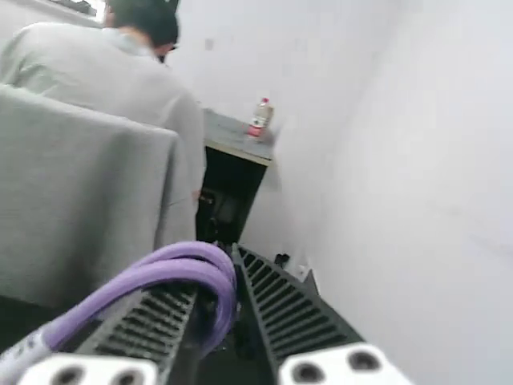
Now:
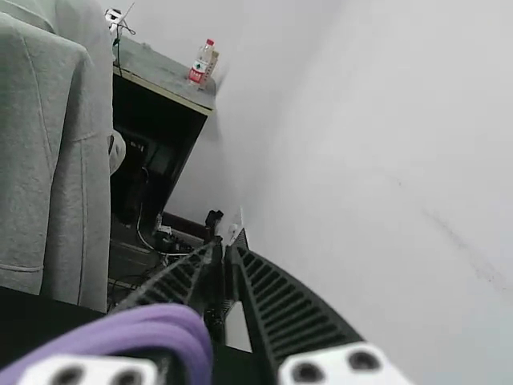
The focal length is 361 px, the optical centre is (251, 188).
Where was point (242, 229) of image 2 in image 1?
[309, 270]
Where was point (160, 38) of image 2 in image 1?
[221, 102]
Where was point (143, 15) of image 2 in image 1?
[206, 85]
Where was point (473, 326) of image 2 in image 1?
out of view
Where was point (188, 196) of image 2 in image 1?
[255, 241]
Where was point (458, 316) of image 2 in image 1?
out of view
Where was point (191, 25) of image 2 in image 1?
[247, 88]
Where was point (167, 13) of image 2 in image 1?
[226, 80]
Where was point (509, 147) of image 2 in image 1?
out of view
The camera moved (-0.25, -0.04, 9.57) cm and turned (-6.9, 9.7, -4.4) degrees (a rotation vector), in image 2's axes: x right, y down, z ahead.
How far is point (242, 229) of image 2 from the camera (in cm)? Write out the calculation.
In image 1: (309, 270)
Lens distortion: small
Without the rotation = (309, 270) rotated by (6.9, -9.7, 4.4) degrees = (242, 226)
Parallax in y = 226 - 229 = -3 px, too small to triangulate
Estimated depth ≈ 124.6 cm
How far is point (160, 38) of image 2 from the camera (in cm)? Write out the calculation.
In image 1: (221, 102)
Lens distortion: small
Without the rotation = (221, 102) rotated by (6.9, -9.7, 4.4) degrees = (165, 47)
Parallax in y = 47 - 38 = 9 px, too small to triangulate
Estimated depth ≈ 168.9 cm
